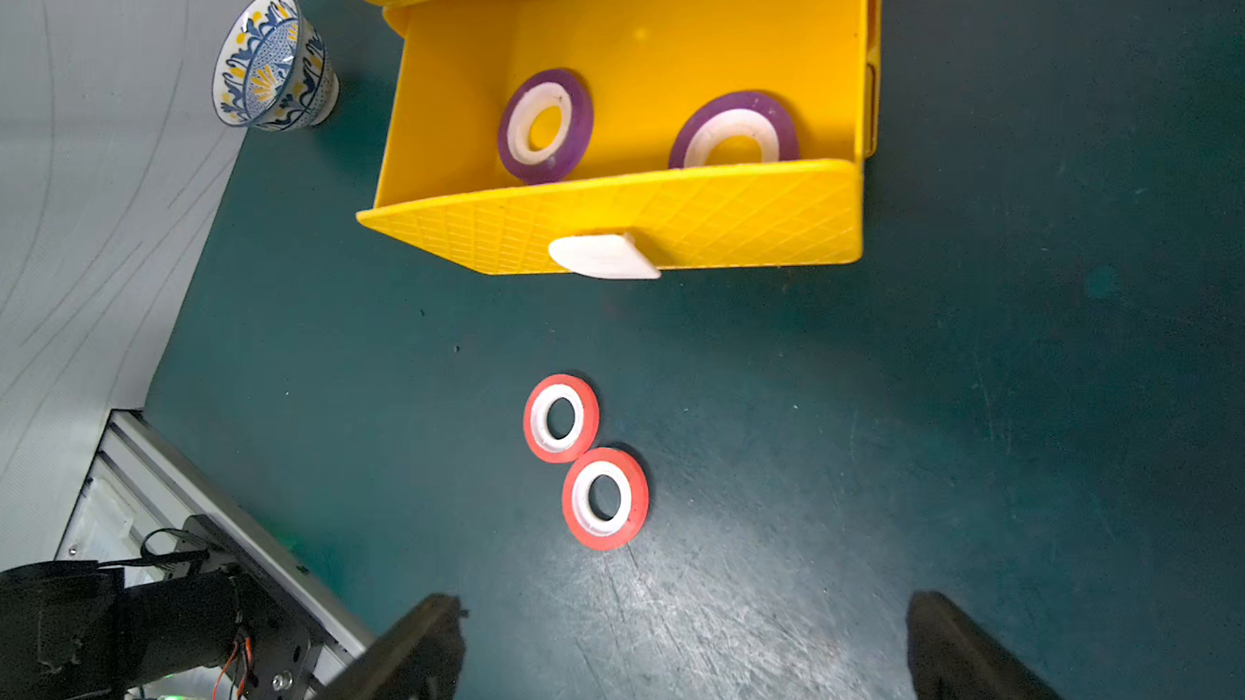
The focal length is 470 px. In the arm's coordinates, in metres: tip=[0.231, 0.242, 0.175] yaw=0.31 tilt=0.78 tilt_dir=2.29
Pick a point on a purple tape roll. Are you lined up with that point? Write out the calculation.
Purple tape roll: at (553, 88)
Spot straight below the gripper: (788, 539)
Offset right in the image ≈ -0.089 m
Offset up in the image ≈ 0.201 m
Image right, in the arm's axes = (cos(yaw), sin(yaw)) = (cos(0.31), sin(0.31)) = (0.952, 0.305)
Image up, in the arm's axes = (-sin(yaw), cos(yaw)) = (-0.305, 0.952)
Move = offset right × image right + offset up × image up = -0.089 × (0.952, 0.305) + 0.201 × (-0.305, 0.952) = (-0.146, 0.164) m
Target = tip + move = (0.231, 0.242) + (-0.146, 0.164) = (0.085, 0.406) m
Length of the move = √((-0.146)² + 0.164²) = 0.220 m
Lined up (within 0.02 m)? 0.220 ≥ 0.02, so no
